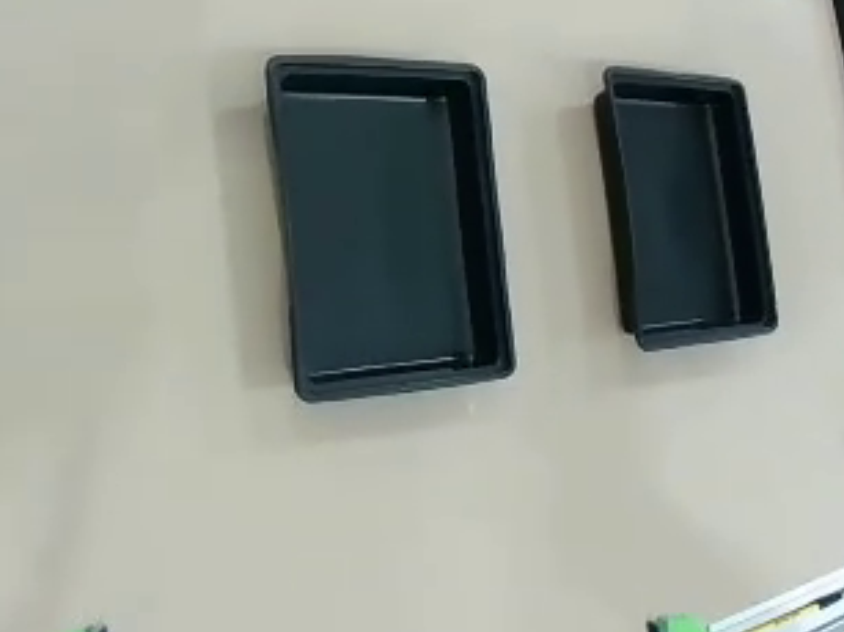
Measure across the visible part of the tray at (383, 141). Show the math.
Real size ≈ 12.8 cm
Edges: (285, 231), (496, 211)
Apparent size = √((496 − 285)² + (231 − 211)²) = 212 px
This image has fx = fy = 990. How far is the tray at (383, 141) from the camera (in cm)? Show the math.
Distance = focal length × real size ÷ apparent size = 990 × 12.8 ÷ 212 = 59.8 cm
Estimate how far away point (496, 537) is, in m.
0.604
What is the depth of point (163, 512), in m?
0.511
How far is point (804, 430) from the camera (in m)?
0.740
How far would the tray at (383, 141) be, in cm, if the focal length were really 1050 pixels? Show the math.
Distance = focal length × real size ÷ apparent size = 1050 × 12.8 ÷ 212 = 63.4 cm
